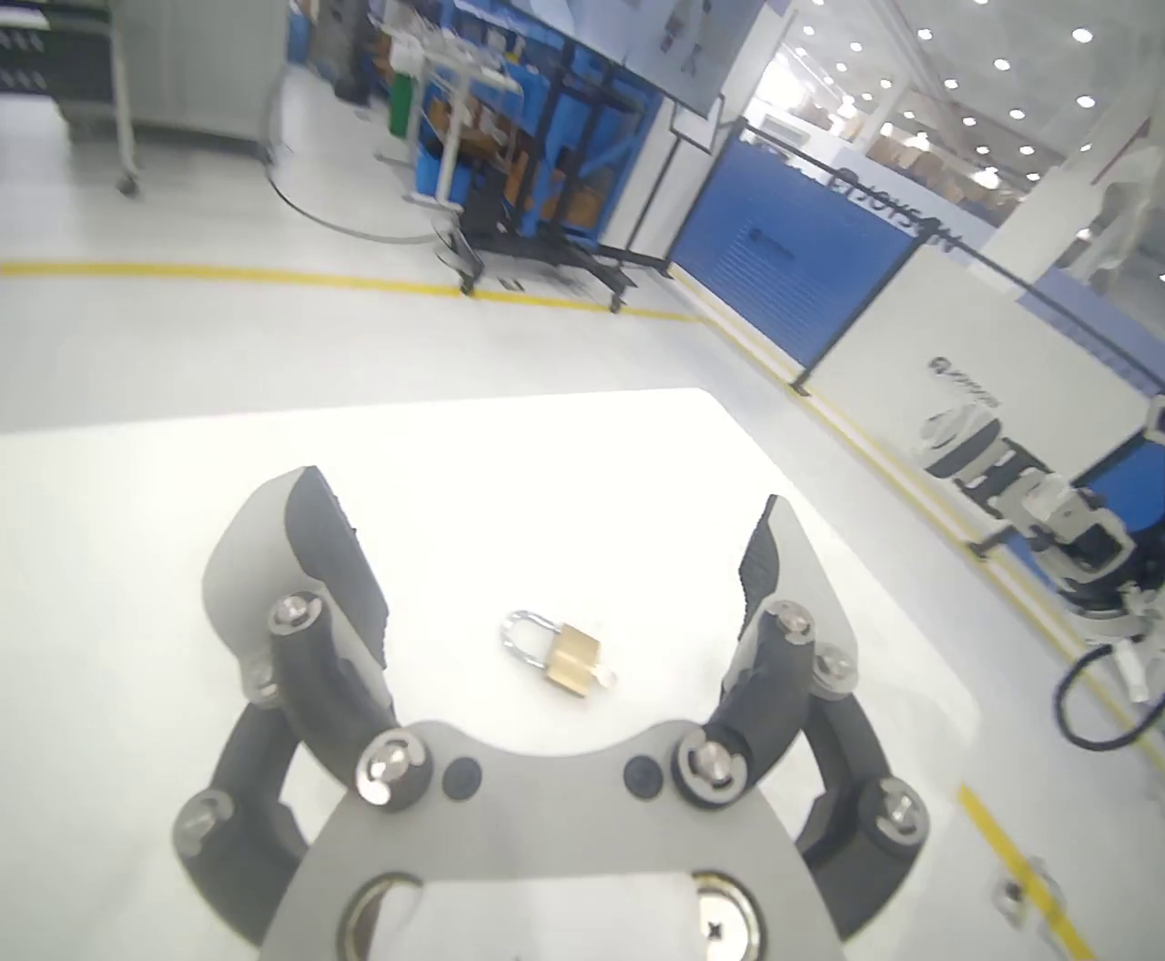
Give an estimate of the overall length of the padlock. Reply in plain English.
The estimate for the length of the padlock is 3.9 in.
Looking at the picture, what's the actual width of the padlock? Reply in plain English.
Width-wise, the padlock comes in at 1.6 in.
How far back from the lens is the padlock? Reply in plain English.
From the lens, the padlock is about 12.6 in away.
